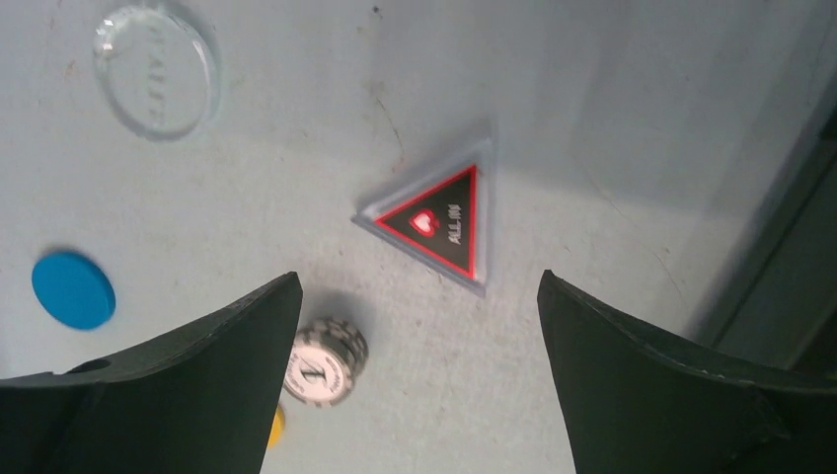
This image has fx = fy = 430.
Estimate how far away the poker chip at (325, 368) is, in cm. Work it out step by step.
Actual size ~ 4.4 cm
Opposite edges: (315, 405), (339, 320)
Size in pixels = sqrt((339 - 315)**2 + (405 - 320)**2) = 88 px
Depth = focal length * actual size / size in pixels = 430 * 4.4 / 88 = 21.5 cm
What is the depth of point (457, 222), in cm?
18.9
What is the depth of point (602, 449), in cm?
9.8
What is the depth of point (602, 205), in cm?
18.3
